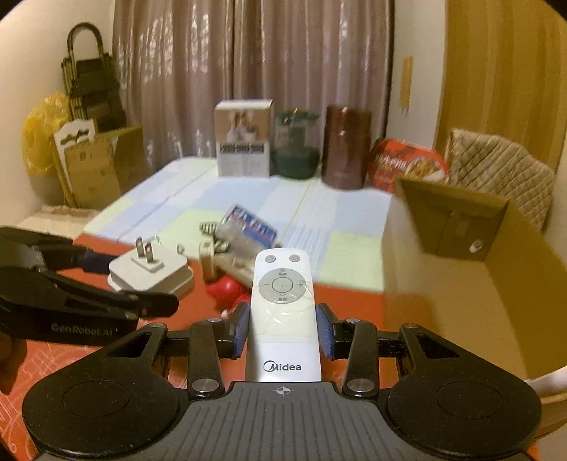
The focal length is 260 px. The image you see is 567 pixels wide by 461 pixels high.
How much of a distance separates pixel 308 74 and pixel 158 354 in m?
1.51

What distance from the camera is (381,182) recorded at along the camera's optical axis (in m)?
0.60

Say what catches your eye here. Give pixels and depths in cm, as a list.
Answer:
- white Midea remote control [284, 301]: 14.5 cm
- open brown cardboard box [443, 284]: 34.3 cm
- adapter [149, 273]: 18.1 cm

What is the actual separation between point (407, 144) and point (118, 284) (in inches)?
24.10

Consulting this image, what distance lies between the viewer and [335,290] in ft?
1.13

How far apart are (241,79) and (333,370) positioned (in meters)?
1.46

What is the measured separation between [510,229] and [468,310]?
0.15 meters

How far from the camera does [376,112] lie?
4.163 feet

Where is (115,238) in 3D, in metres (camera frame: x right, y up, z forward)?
(-0.319, 0.015, 0.433)

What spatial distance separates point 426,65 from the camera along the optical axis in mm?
591

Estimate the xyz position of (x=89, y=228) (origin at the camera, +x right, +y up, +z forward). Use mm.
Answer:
(-415, 38, 459)

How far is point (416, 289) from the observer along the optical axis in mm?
182

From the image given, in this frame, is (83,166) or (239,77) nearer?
(83,166)

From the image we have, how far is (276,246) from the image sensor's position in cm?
42.0

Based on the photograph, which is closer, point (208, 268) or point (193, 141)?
point (208, 268)

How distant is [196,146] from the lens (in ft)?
5.29

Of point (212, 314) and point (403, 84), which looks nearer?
point (212, 314)

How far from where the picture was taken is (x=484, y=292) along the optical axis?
0.32 meters
